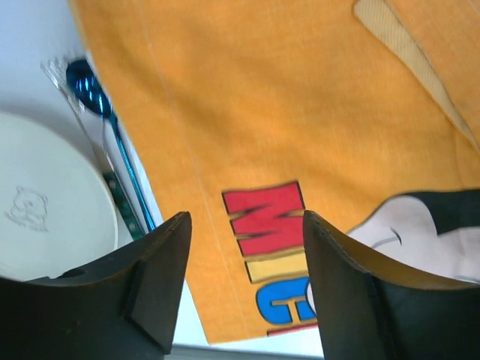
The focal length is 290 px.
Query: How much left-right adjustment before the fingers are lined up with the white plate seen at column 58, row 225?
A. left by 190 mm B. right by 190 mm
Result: A
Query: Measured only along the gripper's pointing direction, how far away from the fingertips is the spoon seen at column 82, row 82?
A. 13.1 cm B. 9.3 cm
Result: A
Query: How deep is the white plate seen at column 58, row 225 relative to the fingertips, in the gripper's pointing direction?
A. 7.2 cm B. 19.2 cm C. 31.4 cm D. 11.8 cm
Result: A
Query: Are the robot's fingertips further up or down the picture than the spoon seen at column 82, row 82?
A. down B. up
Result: A
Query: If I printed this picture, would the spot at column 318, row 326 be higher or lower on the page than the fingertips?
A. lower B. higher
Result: A
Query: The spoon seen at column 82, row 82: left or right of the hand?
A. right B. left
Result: B
